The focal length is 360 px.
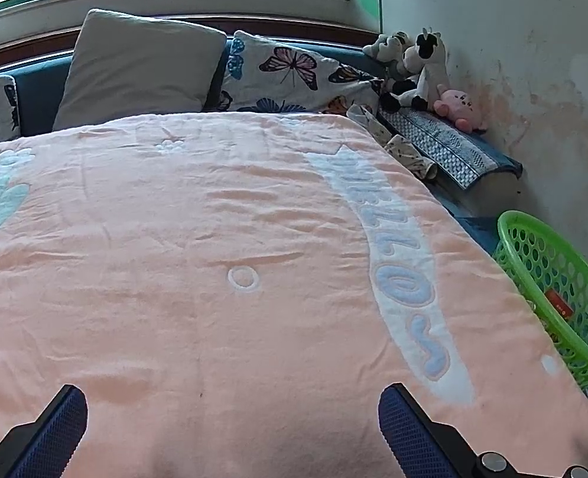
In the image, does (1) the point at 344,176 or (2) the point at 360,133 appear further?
(2) the point at 360,133

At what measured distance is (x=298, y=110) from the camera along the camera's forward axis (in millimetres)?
1210

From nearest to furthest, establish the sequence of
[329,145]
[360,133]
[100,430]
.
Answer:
[100,430] < [329,145] < [360,133]

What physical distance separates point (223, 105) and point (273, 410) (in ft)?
3.793

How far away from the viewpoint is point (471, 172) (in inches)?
40.71

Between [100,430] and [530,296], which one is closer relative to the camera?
[100,430]

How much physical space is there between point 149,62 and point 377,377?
3.782ft

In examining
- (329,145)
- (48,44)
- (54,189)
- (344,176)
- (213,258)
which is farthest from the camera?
(48,44)

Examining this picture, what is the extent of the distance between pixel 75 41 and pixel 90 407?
157.4cm

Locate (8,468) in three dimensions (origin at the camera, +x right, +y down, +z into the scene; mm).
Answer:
(-62, 50, 50)

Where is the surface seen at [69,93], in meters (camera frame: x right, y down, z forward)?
(-0.704, -0.508, 0.965)

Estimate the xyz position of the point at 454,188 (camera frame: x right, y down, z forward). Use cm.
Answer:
(53.2, -17.6, 111.7)

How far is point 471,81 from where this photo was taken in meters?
1.209

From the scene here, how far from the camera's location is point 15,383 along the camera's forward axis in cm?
17.5

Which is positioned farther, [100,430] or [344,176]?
[344,176]

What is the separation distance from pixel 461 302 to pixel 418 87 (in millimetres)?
1185

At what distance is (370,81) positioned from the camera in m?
1.309

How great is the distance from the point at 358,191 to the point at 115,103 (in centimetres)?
91.8

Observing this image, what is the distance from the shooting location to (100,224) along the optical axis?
1.044 ft

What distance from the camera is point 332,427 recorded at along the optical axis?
200mm

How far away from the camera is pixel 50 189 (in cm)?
35.9

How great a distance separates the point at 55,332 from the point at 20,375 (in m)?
0.043

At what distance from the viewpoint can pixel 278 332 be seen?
25.2 centimetres
